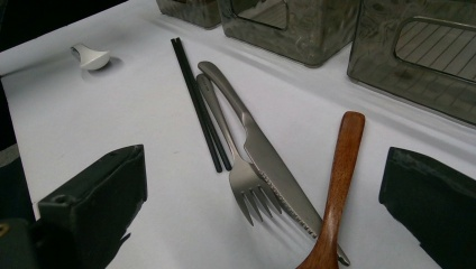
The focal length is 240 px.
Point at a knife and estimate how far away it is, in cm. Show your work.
Pixel: (276, 175)
Edge pixels: (249, 155), (269, 142)
Span in the image = sqrt((269 - 249)^2 + (155 - 142)^2) = 24 px
Actual span ≈ 1.8 cm
Distance from the camera = focal length * actual span / span in the image = 240 * 1.8 / 24 = 18.0 cm
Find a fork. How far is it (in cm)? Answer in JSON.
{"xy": [250, 187], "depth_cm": 16.3}
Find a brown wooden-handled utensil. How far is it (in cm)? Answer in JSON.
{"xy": [321, 250], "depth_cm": 12.4}
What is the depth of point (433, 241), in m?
0.07
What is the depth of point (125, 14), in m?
0.47
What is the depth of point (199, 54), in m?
0.30
